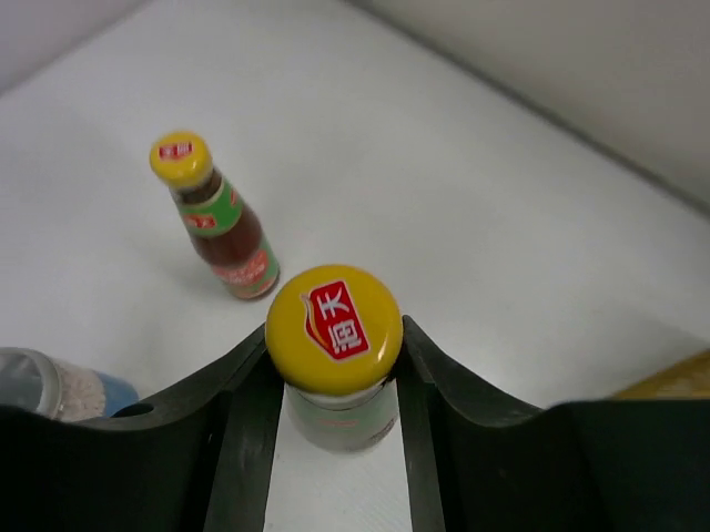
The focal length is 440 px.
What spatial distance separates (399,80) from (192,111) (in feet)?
0.790

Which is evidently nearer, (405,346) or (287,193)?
(405,346)

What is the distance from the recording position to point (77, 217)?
0.441 m

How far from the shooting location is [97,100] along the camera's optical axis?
501mm

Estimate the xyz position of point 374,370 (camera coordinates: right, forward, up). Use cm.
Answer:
(0.4, 10.2, -2.4)

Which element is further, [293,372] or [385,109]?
[385,109]

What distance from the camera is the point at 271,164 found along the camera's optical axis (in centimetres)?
46.5

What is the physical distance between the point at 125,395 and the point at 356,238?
0.237m

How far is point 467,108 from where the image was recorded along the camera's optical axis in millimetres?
494

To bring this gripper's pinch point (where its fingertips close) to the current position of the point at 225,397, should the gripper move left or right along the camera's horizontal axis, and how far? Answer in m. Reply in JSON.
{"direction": "left", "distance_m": 0.019}

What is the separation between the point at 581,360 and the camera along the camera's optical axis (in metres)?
0.385

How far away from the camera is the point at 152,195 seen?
451 millimetres

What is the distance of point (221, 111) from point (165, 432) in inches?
19.69

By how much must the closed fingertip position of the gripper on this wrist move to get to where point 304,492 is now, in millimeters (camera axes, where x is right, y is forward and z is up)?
(-37, 197, -158)

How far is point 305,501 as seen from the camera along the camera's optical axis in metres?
0.344

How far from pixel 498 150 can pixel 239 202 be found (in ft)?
0.992

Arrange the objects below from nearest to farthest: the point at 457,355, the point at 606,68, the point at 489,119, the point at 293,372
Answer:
the point at 293,372
the point at 457,355
the point at 606,68
the point at 489,119

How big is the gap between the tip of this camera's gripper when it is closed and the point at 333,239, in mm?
286

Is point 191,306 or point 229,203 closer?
point 229,203

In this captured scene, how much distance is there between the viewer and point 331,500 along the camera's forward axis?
0.344 metres

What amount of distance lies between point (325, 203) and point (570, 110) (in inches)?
11.60

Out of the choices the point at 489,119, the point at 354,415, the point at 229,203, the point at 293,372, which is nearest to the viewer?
the point at 293,372

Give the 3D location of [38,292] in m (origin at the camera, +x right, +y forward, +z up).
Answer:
(-0.302, 0.411, -0.022)

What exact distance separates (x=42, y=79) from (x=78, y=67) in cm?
4.2

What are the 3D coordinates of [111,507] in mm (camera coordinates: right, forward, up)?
(-26, 46, -25)

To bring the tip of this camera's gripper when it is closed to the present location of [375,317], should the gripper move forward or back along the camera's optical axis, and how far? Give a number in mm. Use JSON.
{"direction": "back", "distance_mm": 42}

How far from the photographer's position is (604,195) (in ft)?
1.477
